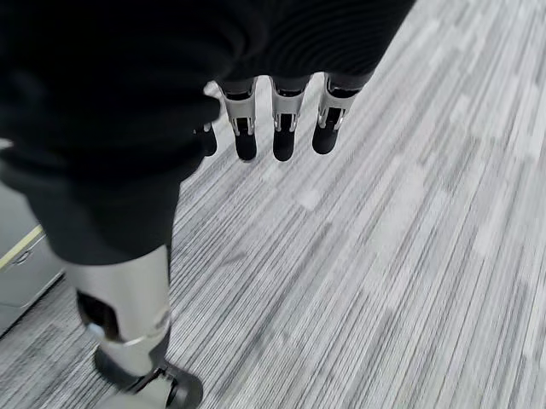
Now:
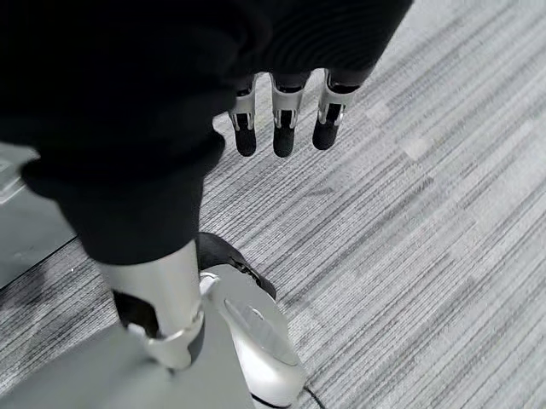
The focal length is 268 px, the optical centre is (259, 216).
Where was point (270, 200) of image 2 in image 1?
[183, 281]
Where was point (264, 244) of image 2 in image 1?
[183, 332]
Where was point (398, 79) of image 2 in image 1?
hidden
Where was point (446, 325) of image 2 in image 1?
[379, 366]
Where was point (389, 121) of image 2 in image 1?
[283, 180]
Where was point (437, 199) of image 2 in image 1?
[339, 241]
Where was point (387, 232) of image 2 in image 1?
[303, 283]
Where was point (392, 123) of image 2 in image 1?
[285, 181]
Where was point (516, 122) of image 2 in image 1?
[386, 160]
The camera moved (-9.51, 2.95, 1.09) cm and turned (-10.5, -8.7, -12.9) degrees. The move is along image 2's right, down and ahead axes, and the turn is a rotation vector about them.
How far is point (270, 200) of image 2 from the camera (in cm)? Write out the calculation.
Match in image 1: (183, 281)
Lens distortion: small
With the camera's turn undone = (183, 281) rotated by (10.5, 8.7, 12.9) degrees = (220, 217)
Shift in x = 220 - 270 = -50 px
Pixels from centre = 220 - 259 = -39 px
Depth = (focal length × move right - pixels from centre × move ahead) / shift = (268 × (-9.51) - (-39) × 1.09) / (-50) = (-2548.68 - (-42.51)) / (-50) = -2506.17 / (-50) = 50.1 cm
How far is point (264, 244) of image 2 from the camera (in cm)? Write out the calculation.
Match in image 1: (183, 332)
Lens distortion: small
With the camera's turn undone = (183, 332) rotated by (10.5, 8.7, 12.9) degrees = (212, 261)
Shift in x = 212 - 264 = -52 px
Pixels from centre = 212 - 259 = -47 px
Depth = (focal length × move right - pixels from centre × move ahead) / shift = (268 × (-9.51) - (-47) × 1.09) / (-52) = (-2548.68 - (-51.23)) / (-52) = -2497.45 / (-52) = 48.0 cm
